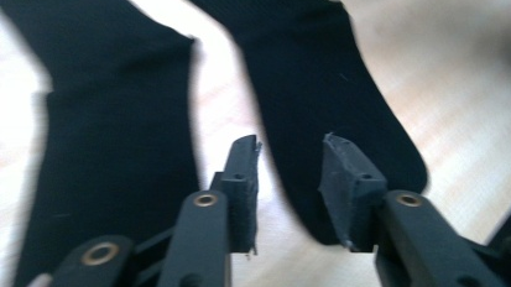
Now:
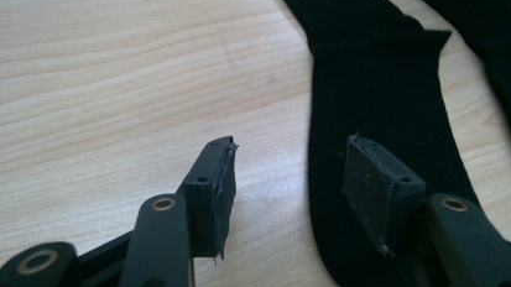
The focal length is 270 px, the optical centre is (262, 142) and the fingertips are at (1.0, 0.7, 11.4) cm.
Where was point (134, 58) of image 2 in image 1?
out of view
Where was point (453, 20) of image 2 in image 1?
[215, 15]
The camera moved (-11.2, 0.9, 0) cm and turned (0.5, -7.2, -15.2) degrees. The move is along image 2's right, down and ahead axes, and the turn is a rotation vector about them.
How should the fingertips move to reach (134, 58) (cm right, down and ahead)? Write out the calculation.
In image 1: out of view, so can't triangulate
Depth: about 16.6 cm
Right of the camera = (x - centre x) * depth / focal length = (134 - 262) * 16.6 / 270 = -7.9 cm
Down from the camera = (y - centre y) * depth / focal length = (58 - 142) * 16.6 / 270 = -5.2 cm
From the fingertips = (right, down, depth) - fingertips = (-7.9, -5.2, 16.6) - (1.0, 0.7, 11.4) = (-8.9, -5.9, 5.2) cm
Would closing now pinch that exact spot? no
